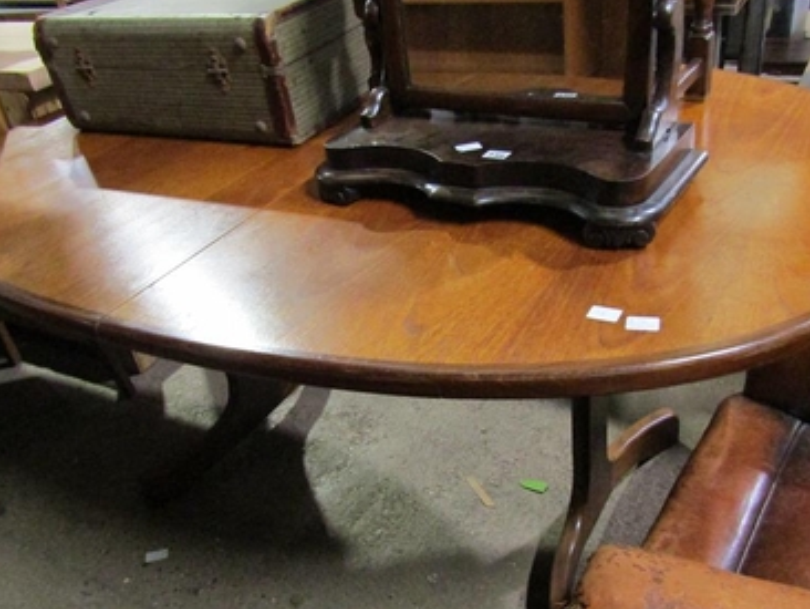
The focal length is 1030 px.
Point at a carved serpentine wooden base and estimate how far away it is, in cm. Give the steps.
Location: (518, 169)
Edges: (328, 156), (687, 182)
Size in pixels = sqrt((687 - 328)**2 + (182 - 156)**2) = 360 px
Actual size ~ 52.7 cm
Depth = focal length * actual size / size in pixels = 1030 * 52.7 / 360 = 150.8 cm
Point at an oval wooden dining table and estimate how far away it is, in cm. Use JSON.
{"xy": [439, 266], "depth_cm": 145.9}
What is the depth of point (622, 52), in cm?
147.3
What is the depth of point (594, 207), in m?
1.441
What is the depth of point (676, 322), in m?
1.290
